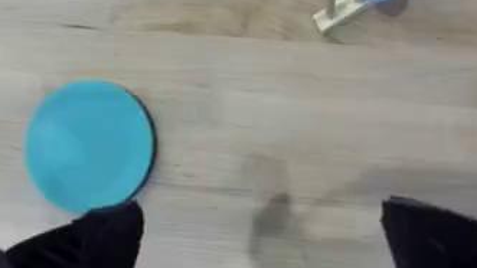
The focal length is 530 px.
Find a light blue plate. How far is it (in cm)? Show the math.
Position in the image: (90, 143)
Edges: (26, 161), (153, 129)
Size in pixels = sqrt((153 - 26)^2 + (161 - 129)^2) = 131 px
Real size ≈ 11.7 cm
Depth = focal length * real size / size in pixels = 530 * 11.7 / 131 = 47.3 cm
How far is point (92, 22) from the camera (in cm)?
46.8
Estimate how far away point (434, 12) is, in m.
0.436
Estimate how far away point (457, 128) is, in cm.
42.8
